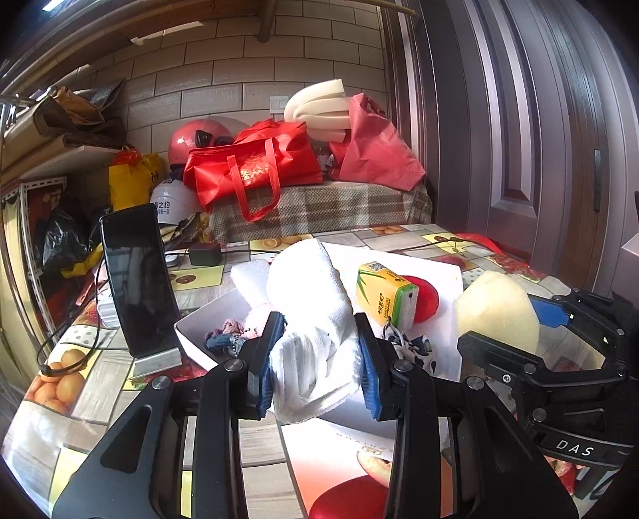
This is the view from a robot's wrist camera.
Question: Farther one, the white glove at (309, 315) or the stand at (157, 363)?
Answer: The stand

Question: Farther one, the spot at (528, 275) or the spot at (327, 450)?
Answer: The spot at (528, 275)

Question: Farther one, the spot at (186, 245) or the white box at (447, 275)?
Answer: The spot at (186, 245)

